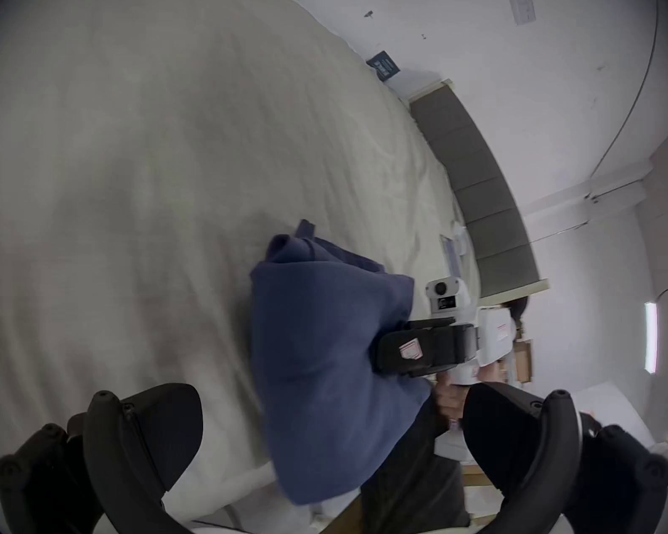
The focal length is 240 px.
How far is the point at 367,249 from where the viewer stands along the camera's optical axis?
0.817ft

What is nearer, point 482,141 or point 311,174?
point 311,174

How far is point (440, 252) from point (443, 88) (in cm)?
106.8

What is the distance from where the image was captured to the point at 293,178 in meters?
0.176

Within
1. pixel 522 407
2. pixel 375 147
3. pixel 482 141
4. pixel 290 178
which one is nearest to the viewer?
pixel 522 407

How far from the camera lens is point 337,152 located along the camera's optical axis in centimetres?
24.6

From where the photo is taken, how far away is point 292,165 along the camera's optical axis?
0.178 m

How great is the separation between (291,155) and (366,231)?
11.7cm

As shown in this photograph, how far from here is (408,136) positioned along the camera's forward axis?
69.2cm

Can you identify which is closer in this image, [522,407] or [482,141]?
[522,407]

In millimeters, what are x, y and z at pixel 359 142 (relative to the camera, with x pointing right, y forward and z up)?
(37, 311, 178)

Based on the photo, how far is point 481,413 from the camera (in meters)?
0.065

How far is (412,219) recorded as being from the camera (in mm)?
440

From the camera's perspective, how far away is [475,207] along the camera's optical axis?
906 mm

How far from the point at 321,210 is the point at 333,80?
0.274m

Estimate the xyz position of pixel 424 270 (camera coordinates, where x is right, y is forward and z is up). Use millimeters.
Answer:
(171, 430, -6)

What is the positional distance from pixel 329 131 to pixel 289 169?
0.352ft

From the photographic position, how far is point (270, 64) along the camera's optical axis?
0.603ft

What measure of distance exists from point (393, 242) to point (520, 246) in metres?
0.842

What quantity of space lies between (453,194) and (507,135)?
1227 millimetres

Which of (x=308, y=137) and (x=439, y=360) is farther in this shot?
(x=308, y=137)

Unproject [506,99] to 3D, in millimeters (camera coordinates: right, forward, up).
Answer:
(1197, 1101, 1178)

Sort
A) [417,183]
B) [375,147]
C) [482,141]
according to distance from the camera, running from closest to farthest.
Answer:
[375,147] < [417,183] < [482,141]
